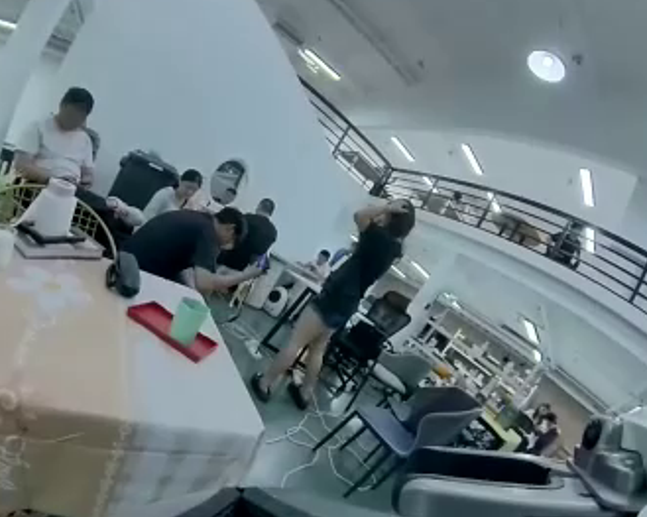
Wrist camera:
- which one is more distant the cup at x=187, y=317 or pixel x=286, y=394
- Pixel x=286, y=394 lies farther out.
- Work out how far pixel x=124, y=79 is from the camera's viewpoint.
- About 2.53m.
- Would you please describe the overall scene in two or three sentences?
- This is a tilted view of a large indoor space with white walls, ceiling lights and a railed upper level. Several people are gathered near a cloth-covered table on the left, and a person in a dark top and shorts has their arms raised to their head. There are also chairs, shelves and loose white cables on the floor.
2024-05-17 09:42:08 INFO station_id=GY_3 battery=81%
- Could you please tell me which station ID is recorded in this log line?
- The station ID is GY_3.
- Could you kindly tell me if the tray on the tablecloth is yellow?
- No, the tray is red.
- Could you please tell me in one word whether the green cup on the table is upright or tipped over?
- Upright
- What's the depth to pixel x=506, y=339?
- Pixel x=506, y=339 sits about 4.32m away.
